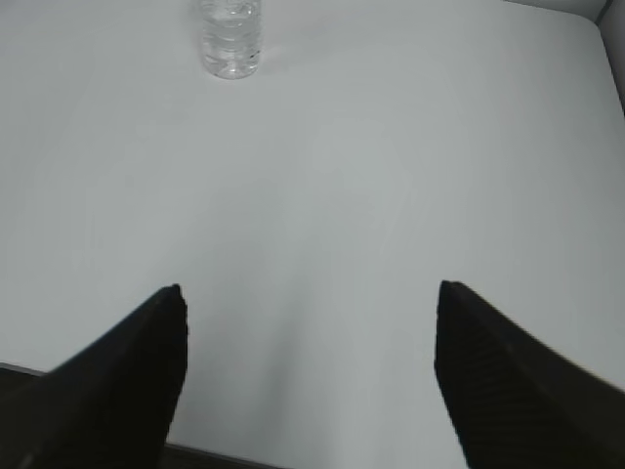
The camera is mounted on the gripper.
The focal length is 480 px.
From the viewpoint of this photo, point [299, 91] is 0.499 m away.
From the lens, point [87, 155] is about 0.422 m away.
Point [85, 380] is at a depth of 0.079 m.
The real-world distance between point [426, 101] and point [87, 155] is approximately 0.337 m.
